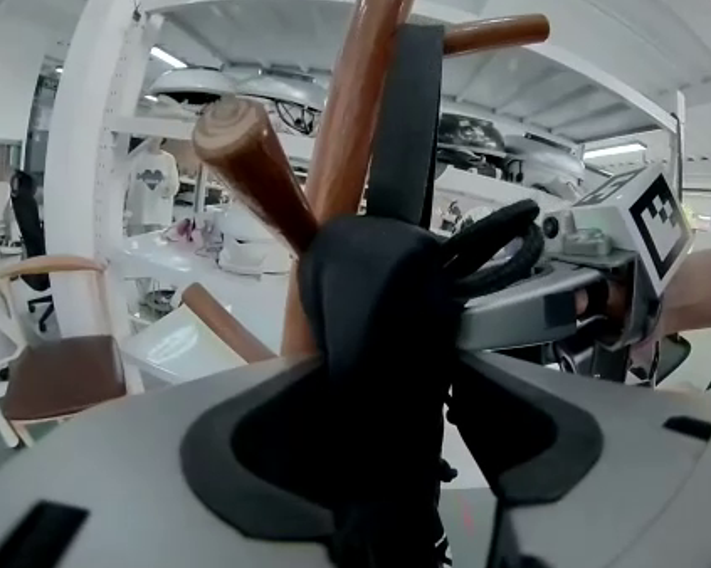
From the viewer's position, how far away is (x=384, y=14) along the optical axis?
0.250 ft

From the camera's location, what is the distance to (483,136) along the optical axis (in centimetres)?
60.2

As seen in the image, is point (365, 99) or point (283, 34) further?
point (283, 34)

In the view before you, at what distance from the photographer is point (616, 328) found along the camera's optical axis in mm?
133

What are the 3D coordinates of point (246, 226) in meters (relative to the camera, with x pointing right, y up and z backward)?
(-0.337, 0.167, -0.746)

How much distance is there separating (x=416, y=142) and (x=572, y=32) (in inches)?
98.68

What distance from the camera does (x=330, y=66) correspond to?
0.94 m

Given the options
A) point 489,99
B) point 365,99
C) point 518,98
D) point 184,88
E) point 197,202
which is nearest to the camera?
point 365,99

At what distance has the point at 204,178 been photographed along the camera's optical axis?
1.28 metres

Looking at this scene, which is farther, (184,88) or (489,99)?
(489,99)

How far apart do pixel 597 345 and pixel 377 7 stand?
261 millimetres

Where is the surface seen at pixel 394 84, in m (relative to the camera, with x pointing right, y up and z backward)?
(0.013, 0.080, -0.082)

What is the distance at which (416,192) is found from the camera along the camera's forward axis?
0.09 m

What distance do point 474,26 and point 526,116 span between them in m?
1.38

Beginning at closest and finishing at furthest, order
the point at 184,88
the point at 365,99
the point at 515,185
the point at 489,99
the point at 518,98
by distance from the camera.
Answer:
the point at 365,99 → the point at 515,185 → the point at 184,88 → the point at 518,98 → the point at 489,99

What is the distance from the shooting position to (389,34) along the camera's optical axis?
0.08 metres

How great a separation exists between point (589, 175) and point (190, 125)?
4.580 ft

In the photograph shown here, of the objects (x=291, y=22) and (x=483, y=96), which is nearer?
(x=291, y=22)

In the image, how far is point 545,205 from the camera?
527mm

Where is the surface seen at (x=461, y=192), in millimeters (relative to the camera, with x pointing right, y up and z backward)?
(259, 222, -557)

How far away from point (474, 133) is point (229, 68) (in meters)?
1.38

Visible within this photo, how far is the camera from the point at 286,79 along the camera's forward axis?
24.85 inches
